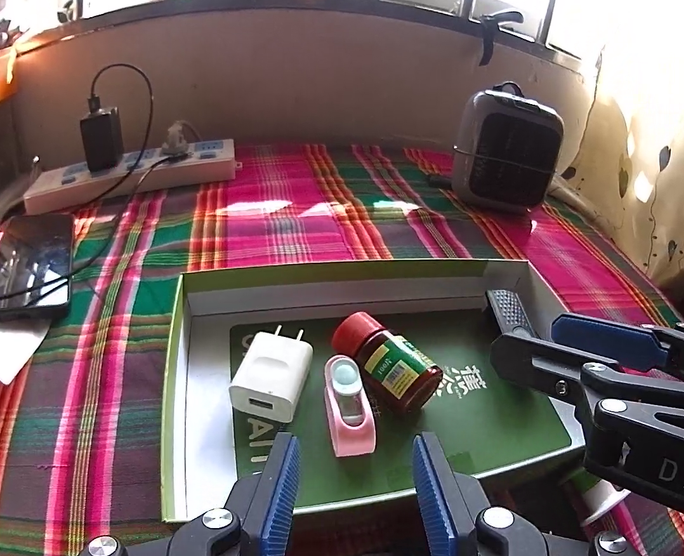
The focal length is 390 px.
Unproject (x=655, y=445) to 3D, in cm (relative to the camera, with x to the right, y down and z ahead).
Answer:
(7.0, 3.4, 6.0)

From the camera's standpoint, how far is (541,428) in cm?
19.5

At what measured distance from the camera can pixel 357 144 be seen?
0.547 m

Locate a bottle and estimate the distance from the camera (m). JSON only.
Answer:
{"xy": [393, 365], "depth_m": 0.187}

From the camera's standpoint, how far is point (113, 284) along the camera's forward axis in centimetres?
25.4

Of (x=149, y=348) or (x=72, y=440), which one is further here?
(x=149, y=348)

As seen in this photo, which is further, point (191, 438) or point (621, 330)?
point (191, 438)

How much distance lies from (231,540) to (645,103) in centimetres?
72.9

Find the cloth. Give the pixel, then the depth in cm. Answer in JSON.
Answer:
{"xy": [253, 223], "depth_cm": 33.0}

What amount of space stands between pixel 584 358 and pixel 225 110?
0.529 m

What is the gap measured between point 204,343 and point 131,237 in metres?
0.156

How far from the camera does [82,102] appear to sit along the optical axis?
1.430ft

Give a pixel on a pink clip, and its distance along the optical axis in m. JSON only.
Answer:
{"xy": [351, 410], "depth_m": 0.174}

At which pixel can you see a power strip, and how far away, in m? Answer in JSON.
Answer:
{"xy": [132, 178], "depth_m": 0.367}

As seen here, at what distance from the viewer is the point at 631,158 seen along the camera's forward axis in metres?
0.492

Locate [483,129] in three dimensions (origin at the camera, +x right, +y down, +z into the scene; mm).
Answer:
(142, -158, 366)

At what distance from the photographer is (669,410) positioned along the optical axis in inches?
2.58

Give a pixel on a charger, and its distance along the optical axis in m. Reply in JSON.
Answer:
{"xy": [272, 378], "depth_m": 0.181}

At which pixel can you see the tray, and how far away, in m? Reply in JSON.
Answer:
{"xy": [174, 369], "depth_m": 0.174}

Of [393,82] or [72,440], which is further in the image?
[393,82]

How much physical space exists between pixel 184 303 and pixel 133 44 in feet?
1.458

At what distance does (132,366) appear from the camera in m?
0.202

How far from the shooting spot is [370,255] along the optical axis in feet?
1.032
